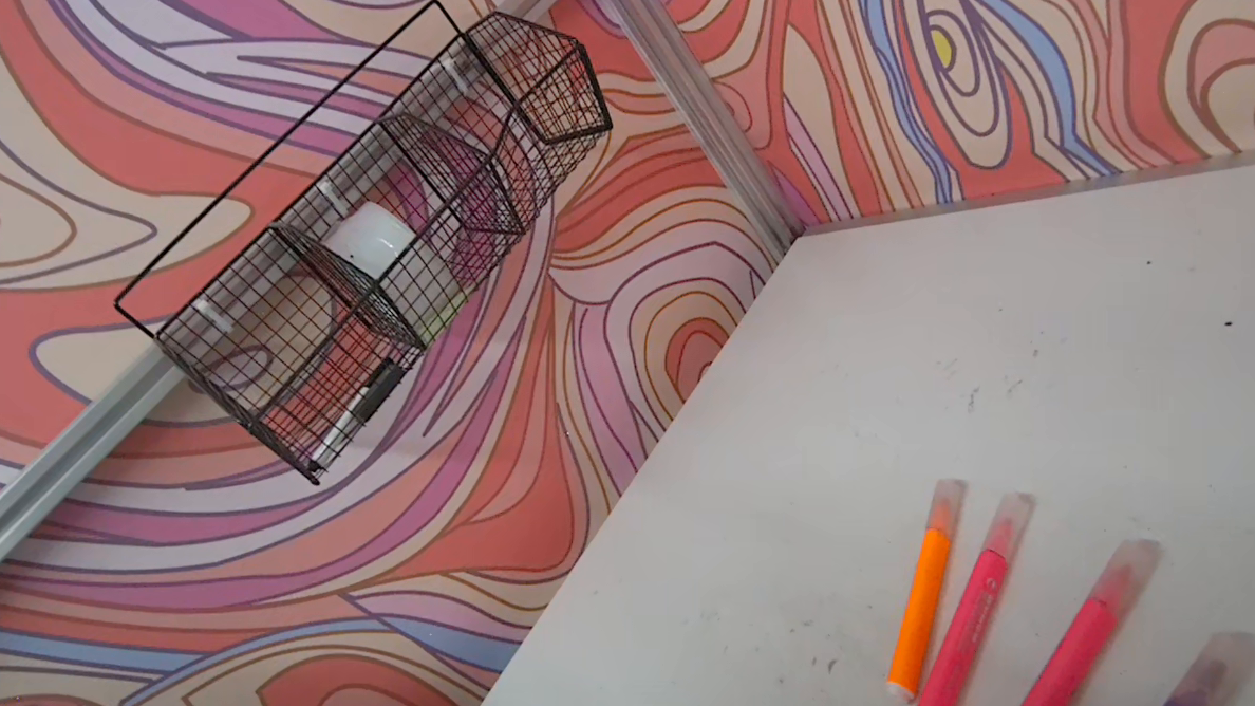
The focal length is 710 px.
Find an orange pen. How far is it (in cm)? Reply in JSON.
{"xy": [916, 631], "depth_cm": 40.4}
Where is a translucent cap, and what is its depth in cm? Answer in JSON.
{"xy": [944, 513], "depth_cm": 44.9}
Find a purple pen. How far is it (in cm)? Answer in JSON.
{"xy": [1219, 671], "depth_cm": 31.0}
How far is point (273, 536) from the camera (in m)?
0.608
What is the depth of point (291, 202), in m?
0.568
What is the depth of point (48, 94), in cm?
51.4
